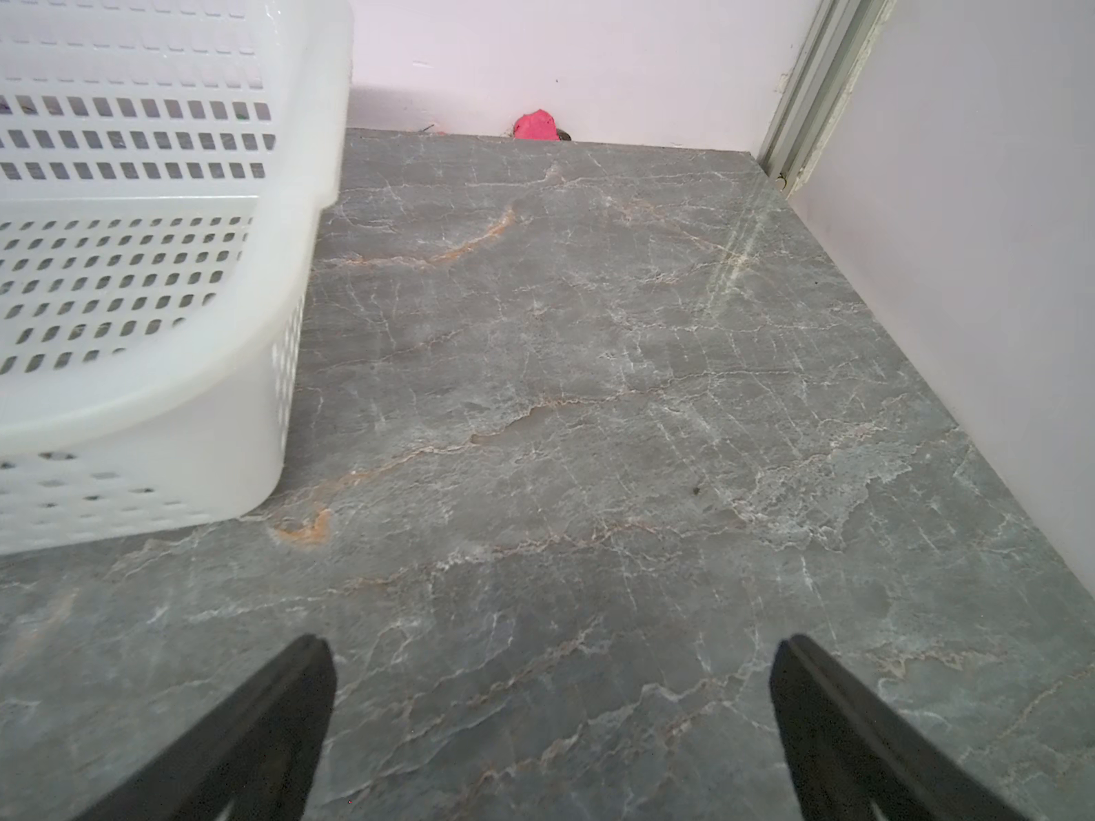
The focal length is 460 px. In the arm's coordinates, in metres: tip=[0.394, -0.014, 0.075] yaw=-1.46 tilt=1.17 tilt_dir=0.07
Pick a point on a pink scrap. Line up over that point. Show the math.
Pink scrap: at (535, 124)
Spot straight below the gripper: (526, 721)
Gap right in the picture ~ -0.006 m
Gap up in the picture ~ 0.387 m
Picture right, in the arm's axes = (cos(yaw), sin(yaw)) = (cos(-1.46), sin(-1.46)) = (0.111, -0.994)
Picture up, in the arm's axes = (-sin(yaw), cos(yaw)) = (0.994, 0.111)
Move = gap right * picture right + gap up * picture up = -0.006 * (0.111, -0.994) + 0.387 * (0.994, 0.111) = (0.384, 0.049) m
Goal = tip + move = (0.394, -0.014) + (0.384, 0.049) = (0.778, 0.035) m
Length of the move = sqrt(0.384**2 + 0.049**2) = 0.387 m
Already lined up (within 0.02 m)? 0.387 >= 0.02, so no
